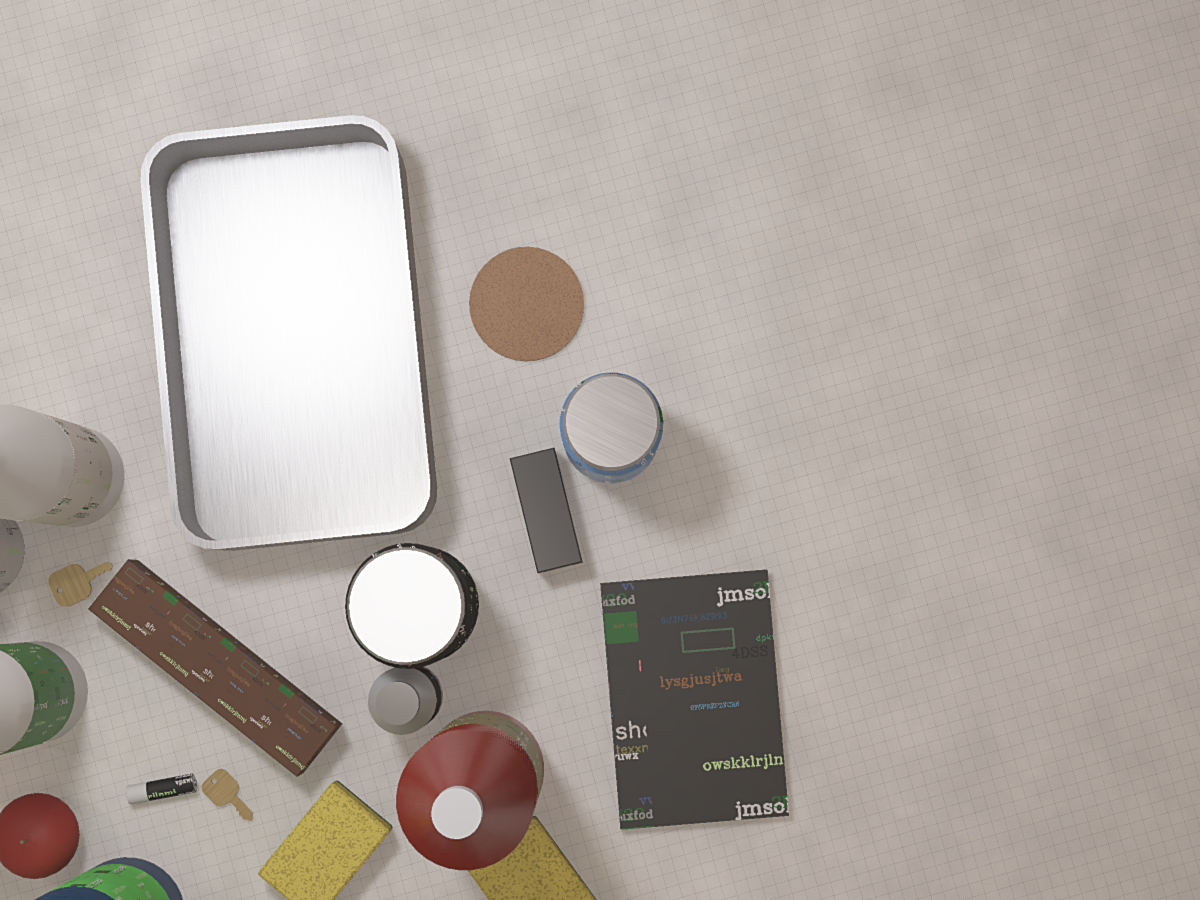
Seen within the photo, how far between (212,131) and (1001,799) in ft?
2.499

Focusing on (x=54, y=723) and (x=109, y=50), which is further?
(x=109, y=50)

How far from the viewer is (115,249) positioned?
5.278 ft

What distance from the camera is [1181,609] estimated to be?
1589mm

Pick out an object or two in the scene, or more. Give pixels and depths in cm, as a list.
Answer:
- jar (411, 605): 146.4 cm

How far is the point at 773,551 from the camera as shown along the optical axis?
159.3 cm

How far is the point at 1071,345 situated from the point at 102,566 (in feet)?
2.450

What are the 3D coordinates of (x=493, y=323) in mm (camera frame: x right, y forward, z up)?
(-80, 1600, 95)

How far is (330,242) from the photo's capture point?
1.606 metres

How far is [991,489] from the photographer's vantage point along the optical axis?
159.6 centimetres

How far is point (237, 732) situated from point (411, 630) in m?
0.205

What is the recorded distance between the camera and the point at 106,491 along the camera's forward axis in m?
1.550

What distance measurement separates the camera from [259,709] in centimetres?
155.0

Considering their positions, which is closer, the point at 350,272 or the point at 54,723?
the point at 54,723

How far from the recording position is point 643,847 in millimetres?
1578

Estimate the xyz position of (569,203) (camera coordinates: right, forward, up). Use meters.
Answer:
(-0.023, 1.610, 0.187)

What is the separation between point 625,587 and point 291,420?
0.280 meters
